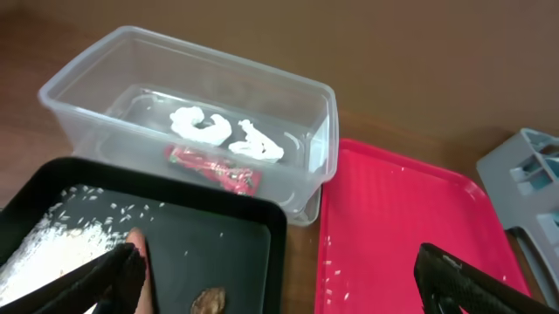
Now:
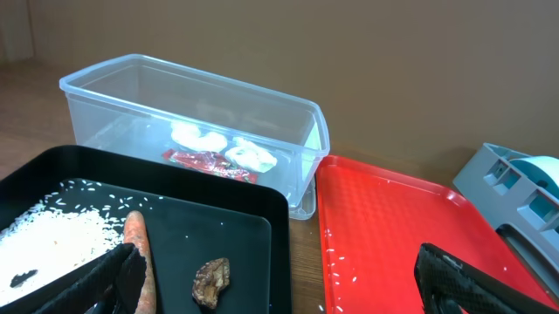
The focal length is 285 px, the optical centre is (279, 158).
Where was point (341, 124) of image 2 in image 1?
[360, 95]
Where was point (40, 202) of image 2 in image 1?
[45, 217]
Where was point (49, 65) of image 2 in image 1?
[40, 20]
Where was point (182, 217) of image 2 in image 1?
[183, 228]
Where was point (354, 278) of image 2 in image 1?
[346, 295]
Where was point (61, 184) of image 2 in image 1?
[64, 192]
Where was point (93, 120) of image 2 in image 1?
[84, 131]
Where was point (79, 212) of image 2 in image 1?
[82, 227]
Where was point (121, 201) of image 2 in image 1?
[123, 211]
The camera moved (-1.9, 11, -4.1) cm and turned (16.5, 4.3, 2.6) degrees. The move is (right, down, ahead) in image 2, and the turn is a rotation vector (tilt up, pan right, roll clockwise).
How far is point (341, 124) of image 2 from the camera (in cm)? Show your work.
Same point in image 1: (360, 95)
Lens distortion: small
Without the rotation = (360, 95) rotated by (-16.5, -4.3, -2.6) degrees = (335, 176)
Disparity in y = 176 - 124 = 52 px
Pixels from centre = 176 - 158 = 18 px
Depth = (focal length × move down - pixels from centre × move ahead) / disparity = (285 × 11 - 18 × (-4.1)) / 52 = (3135 - (-73.8)) / 52 = 3208.8 / 52 = 61.7 cm
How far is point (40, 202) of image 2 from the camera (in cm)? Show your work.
Same point in image 1: (45, 217)
Lens distortion: small
Without the rotation = (45, 217) rotated by (-16.5, -4.3, -2.6) degrees = (-20, 333)
Disparity in y = 333 - 202 = 131 px
Pixels from centre = 333 - 158 = 175 px
Depth = (focal length × move down - pixels from centre × move ahead) / disparity = (285 × 11 - 175 × (-4.1)) / 131 = (3135 - (-717.5)) / 131 = 3852.5 / 131 = 29.4 cm
